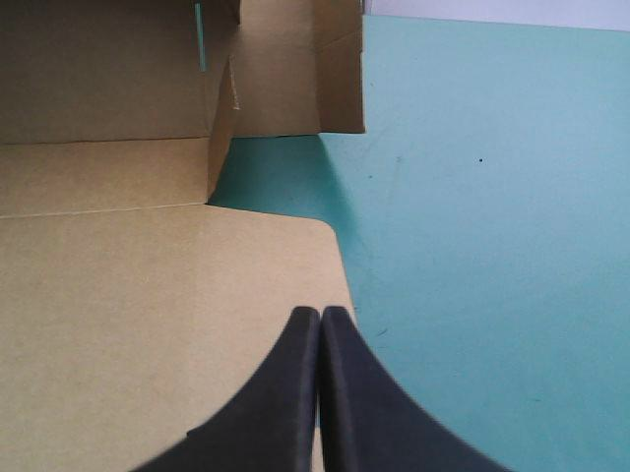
- In terms of depth, which comes first from the camera: the lid at [148, 314] or the point at [49, 181]?
- The lid at [148, 314]
- depth from camera for the point at [56, 416]
No need to be exact.
- 258 mm
- Find the depth of the point at [613, 310]. No need to be exact.
- 314 mm
- Now determine: the point at [119, 349] or the point at [28, 228], which is farther from the camera?
- The point at [28, 228]
- Give the range difference of the point at [370, 213] relative to the point at [254, 347]. No need to be exact.
- 97 mm
